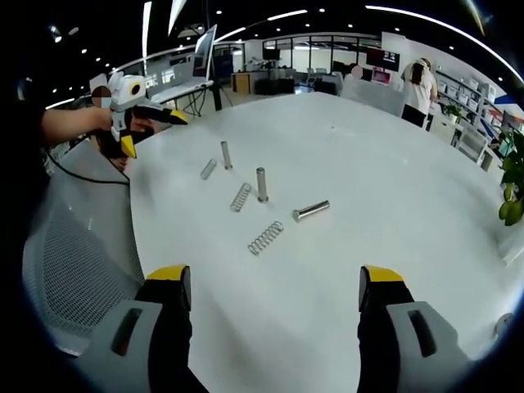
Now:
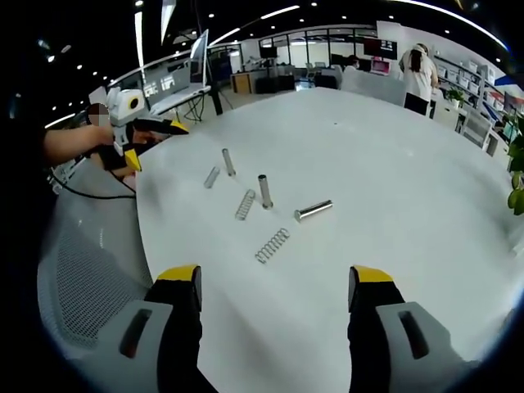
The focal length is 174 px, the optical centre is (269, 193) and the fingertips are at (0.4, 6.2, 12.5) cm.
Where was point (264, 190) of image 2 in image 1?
[261, 183]
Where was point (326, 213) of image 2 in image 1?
[323, 213]
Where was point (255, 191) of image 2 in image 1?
[251, 185]
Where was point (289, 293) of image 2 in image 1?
[282, 286]
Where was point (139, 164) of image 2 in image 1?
[135, 151]
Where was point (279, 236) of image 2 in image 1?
[273, 228]
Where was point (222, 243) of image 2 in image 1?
[215, 234]
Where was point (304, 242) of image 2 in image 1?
[301, 240]
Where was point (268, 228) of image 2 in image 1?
[263, 221]
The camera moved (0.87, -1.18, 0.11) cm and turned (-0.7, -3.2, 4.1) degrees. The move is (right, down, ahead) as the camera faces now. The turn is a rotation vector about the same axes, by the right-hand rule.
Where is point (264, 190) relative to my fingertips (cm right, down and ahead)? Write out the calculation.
In image 1: (261, 183)
Lens distortion: small
Without the rotation = (261, 183) rotated by (0.7, 3.2, -4.1) degrees = (270, 181)
Disparity in y = 181 - 190 = -9 px, too small to triangulate
Estimated depth ~ 24.5 cm
Right of the camera = (x - centre x) * depth / focal length = (264 - 269) * 24.5 / 174 = -0.7 cm
Down from the camera = (y - centre y) * depth / focal length = (190 - 193) * 24.5 / 174 = -0.4 cm
From the fingertips = (right, down, depth) - fingertips = (-0.7, -0.4, 24.5) - (0.4, 6.2, 12.5) = (-1.1, -6.6, 12.0) cm
If I closed now, would that point be between the fingertips? no
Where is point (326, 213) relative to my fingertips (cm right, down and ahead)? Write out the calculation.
In image 1: (323, 213)
Lens distortion: small
Without the rotation = (323, 213) rotated by (0.7, 3.2, -4.1) degrees = (335, 207)
Disparity in x = 335 - 326 = 9 px, too small to triangulate
Estimated depth ~ 24.2 cm
Right of the camera ~ 8.4 cm
Down from the camera ~ 2.9 cm
From the fingertips = (right, down, depth) - fingertips = (8.4, 2.9, 24.2) - (0.4, 6.2, 12.5) = (8.0, -3.3, 11.7) cm
If I closed now, would that point be between the fingertips? no
